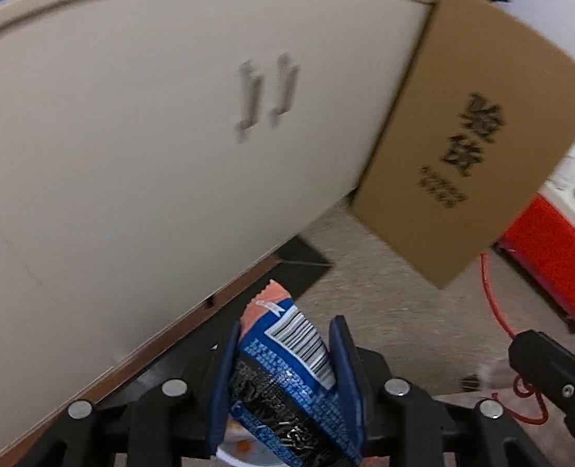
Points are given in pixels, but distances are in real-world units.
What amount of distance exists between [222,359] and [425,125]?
825 millimetres

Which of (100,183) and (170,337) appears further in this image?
(170,337)

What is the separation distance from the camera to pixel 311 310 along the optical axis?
2.810 feet

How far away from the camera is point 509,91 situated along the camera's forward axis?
541 mm

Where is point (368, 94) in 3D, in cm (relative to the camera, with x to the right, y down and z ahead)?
(18.6, -32.0, 66.8)

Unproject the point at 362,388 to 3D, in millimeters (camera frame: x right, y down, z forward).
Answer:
(20, 41, 76)

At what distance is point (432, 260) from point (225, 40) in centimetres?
89.1

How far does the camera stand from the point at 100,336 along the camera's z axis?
486 mm

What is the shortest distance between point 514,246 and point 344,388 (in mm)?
1312

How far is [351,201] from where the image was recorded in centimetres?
112.1

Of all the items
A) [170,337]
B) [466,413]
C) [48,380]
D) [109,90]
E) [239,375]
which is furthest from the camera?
[170,337]

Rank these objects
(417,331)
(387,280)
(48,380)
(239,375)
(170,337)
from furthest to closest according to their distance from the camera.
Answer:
(387,280) → (417,331) → (170,337) → (48,380) → (239,375)

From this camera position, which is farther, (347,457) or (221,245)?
(221,245)

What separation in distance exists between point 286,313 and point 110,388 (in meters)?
0.741

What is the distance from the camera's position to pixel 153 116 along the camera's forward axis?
309 mm

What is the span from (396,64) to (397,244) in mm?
580

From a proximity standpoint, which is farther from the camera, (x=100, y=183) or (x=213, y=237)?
(x=213, y=237)

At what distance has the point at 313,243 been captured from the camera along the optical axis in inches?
39.33

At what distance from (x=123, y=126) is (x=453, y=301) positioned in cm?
104.6

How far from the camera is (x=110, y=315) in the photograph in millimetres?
475

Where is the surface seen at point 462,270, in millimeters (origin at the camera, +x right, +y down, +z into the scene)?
(549, 110, 888)

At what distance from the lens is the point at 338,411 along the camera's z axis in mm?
89

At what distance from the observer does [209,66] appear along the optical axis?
320 mm
